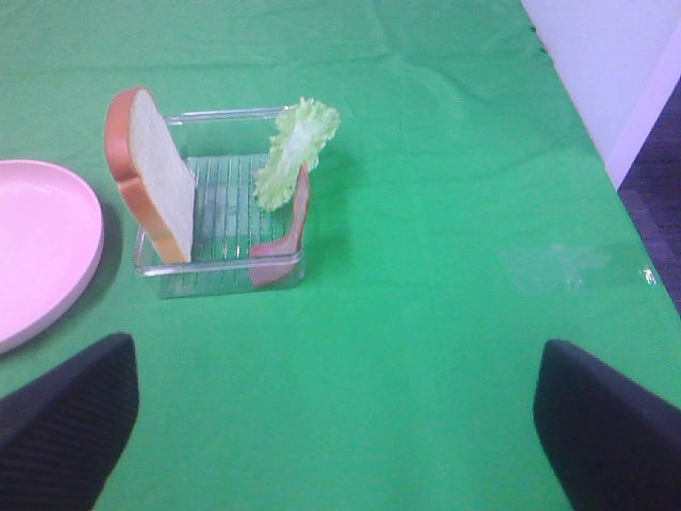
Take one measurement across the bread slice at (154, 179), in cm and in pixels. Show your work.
True span ≈ 13.4 cm
Endpoints: (113, 100), (191, 250)
Span in the image = √((191 − 113)² + (250 − 100)²) = 169 px
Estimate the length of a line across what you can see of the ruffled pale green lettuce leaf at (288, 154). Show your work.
True span ≈ 11.2 cm
Endpoints: (259, 206), (319, 102)
Span in the image = √((319 − 259)² + (206 − 102)²) = 120 px
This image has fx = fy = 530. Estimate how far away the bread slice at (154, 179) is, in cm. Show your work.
Depth = focal length × true span ÷ span in the image = 530 × 13.4 ÷ 169 = 42.0 cm
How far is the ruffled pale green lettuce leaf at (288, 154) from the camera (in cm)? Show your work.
Depth = focal length × true span ÷ span in the image = 530 × 11.2 ÷ 120 = 49.5 cm
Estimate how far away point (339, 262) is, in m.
0.468
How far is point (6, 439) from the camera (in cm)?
7.5
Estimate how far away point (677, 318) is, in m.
0.432
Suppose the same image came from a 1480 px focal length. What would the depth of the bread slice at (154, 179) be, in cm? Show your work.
Depth = focal length × true span ÷ span in the image = 1480 × 13.4 ÷ 169 = 117.3 cm
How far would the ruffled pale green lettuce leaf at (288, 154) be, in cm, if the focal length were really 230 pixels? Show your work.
Depth = focal length × true span ÷ span in the image = 230 × 11.2 ÷ 120 = 21.5 cm
